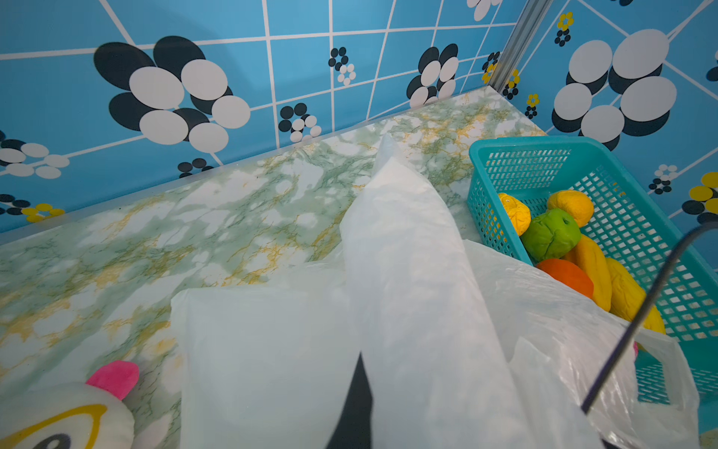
how about the point at (102, 389), is it farther than 15 cm from the camera
yes
Tell me how far it is between the point at (184, 191) and the point at (182, 254). I need it in cm. Just the number.
10.4
How far back from the lens is the point at (184, 191) in cm? Just the number.
39.7
Which of the point at (622, 45) and the point at (248, 199) is at the greater distance from the camera?
point at (622, 45)
At what distance from the camera does the point at (182, 254) appear in cm? Just the number.
34.7
Give the depth of the point at (593, 197) relative to the camera. I need it in cm. Just the number.
44.1
Distance of the point at (184, 177) from camera < 20 cm?
no
